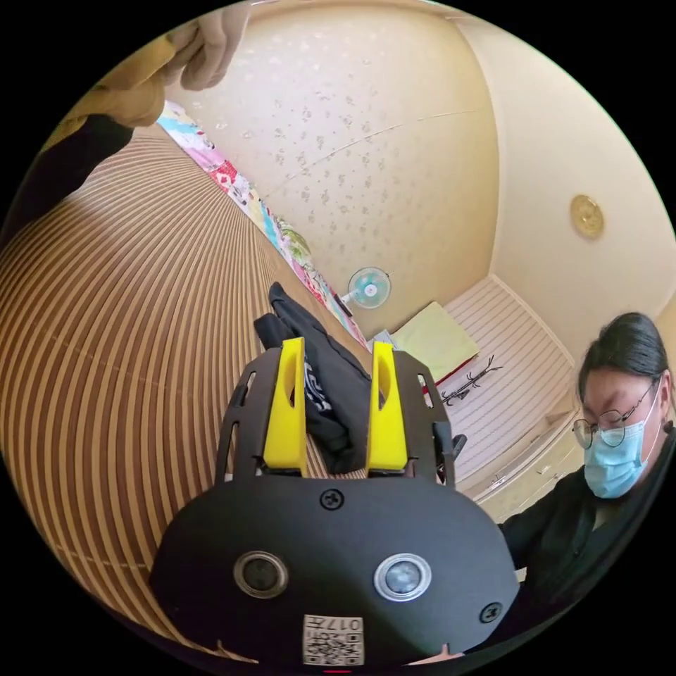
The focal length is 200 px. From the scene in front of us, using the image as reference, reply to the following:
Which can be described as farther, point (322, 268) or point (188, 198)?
point (322, 268)

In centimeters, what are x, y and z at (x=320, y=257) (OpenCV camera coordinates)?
(-18.7, -79.0, 168.2)

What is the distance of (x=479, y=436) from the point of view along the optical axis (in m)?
2.139

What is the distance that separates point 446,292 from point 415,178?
1.877m

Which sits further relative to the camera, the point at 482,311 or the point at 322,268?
the point at 482,311

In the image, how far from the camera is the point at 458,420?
2.339m

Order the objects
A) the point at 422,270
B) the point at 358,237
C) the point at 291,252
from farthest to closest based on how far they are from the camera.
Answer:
the point at 422,270 > the point at 358,237 > the point at 291,252

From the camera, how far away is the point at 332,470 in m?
0.212

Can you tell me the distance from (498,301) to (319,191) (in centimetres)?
316.3

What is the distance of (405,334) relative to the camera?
9.331 feet

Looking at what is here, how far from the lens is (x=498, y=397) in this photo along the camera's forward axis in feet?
7.255

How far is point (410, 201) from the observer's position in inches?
60.73

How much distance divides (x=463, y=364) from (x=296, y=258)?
248.0 centimetres

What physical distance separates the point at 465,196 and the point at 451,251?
75.8 centimetres

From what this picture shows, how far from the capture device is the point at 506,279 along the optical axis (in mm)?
2563

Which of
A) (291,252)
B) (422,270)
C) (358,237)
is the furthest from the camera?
(422,270)

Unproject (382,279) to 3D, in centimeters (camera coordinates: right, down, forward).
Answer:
(37.5, -59.9, 172.5)

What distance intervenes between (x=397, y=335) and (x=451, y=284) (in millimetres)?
1190

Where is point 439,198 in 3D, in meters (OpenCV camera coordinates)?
(1.021, -1.524, 1.576)

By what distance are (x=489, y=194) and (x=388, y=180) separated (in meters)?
1.581

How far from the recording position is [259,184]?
104.8 centimetres

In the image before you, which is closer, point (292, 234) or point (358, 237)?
point (292, 234)

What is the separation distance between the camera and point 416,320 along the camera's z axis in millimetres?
2850
